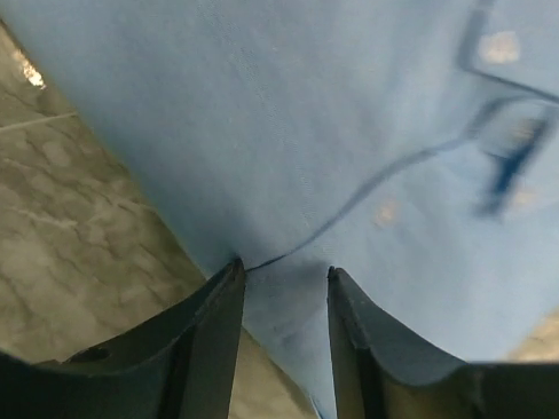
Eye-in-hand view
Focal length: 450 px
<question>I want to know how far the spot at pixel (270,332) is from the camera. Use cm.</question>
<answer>It's roughly 17.2 cm from the lens.</answer>
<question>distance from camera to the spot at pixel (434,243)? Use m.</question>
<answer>It's about 0.173 m away.</answer>
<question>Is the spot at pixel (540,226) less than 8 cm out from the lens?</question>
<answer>No</answer>
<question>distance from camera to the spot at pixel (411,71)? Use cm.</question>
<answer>Approximately 14.5 cm.</answer>
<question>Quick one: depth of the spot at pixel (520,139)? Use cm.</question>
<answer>Looks like 15.8 cm.</answer>
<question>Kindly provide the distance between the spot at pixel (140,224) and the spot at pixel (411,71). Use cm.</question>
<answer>Around 11.7 cm, point to point.</answer>
